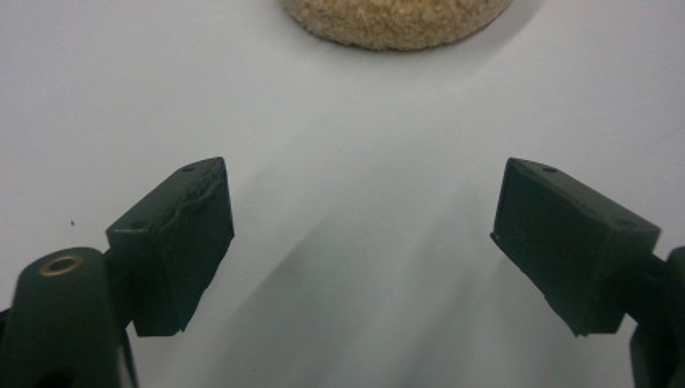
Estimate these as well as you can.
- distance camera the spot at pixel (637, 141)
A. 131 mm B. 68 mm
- A
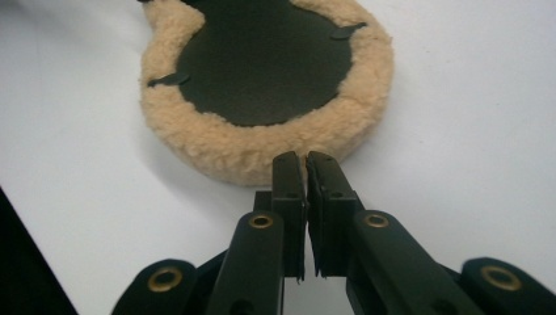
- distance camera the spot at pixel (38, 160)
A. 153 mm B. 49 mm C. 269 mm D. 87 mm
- A
